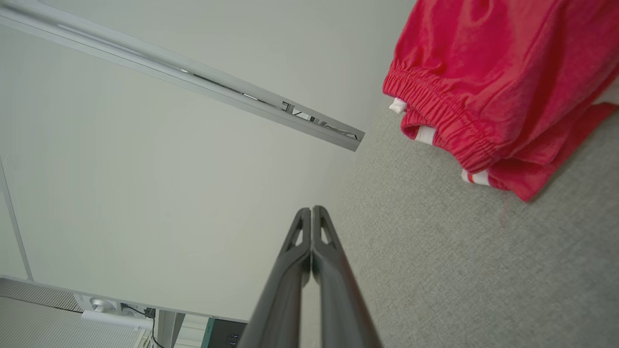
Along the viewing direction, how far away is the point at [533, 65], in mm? Estimated at 98 mm.
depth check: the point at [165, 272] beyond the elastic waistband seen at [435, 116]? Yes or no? Yes.
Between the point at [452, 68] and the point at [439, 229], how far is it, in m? roughly 0.120 m
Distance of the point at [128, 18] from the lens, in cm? About 55.8 cm from the camera.
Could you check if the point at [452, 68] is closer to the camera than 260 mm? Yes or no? Yes.
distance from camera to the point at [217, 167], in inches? It's about 29.7 in away.
